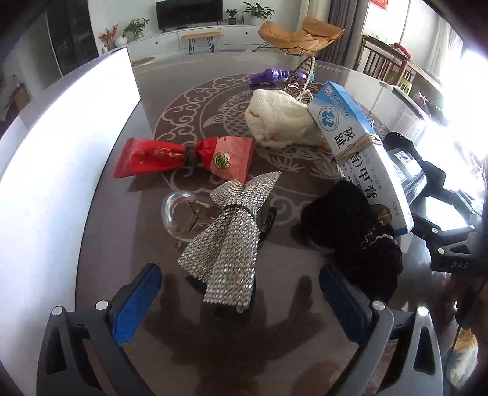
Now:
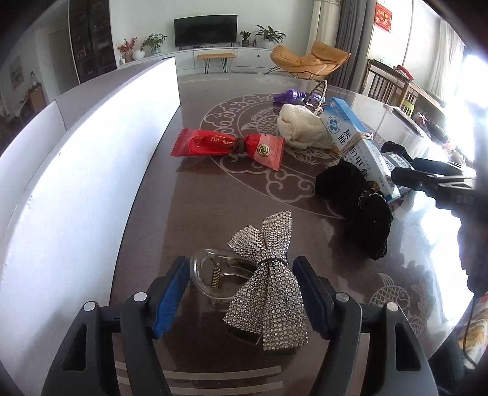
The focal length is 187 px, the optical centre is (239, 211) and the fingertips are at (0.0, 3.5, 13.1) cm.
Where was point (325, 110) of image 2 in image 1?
[317, 97]
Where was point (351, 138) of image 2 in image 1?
[355, 141]
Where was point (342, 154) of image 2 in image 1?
[339, 160]
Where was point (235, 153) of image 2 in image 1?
[188, 165]
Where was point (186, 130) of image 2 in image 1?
[131, 140]
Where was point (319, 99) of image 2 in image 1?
[305, 79]
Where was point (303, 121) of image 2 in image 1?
[279, 114]
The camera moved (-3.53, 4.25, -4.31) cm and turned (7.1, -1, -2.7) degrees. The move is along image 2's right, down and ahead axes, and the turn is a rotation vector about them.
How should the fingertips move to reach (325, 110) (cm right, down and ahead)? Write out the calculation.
Same point in image 1: (317, 97)
Lens distortion: too large to triangulate
Depth: about 19.3 cm
Right of the camera: about 10.9 cm
Down from the camera: about -12.8 cm
Offset = (right, down, depth) - fingertips = (10.9, -12.8, 19.3) - (0.0, 3.5, 13.1) = (10.9, -16.3, 6.2) cm
If I closed now, would that point be between the fingertips? no
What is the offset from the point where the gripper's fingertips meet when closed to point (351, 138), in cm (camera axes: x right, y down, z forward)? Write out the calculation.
Same point in image 1: (355, 141)
Lens distortion: too large to triangulate
Depth: about 16.5 cm
Right of the camera: about 12.1 cm
Down from the camera: about -7.9 cm
Offset = (right, down, depth) - fingertips = (12.1, -7.9, 16.5) - (0.0, 3.5, 13.1) = (12.1, -11.4, 3.4) cm
If I closed now, would that point be between the fingertips? no
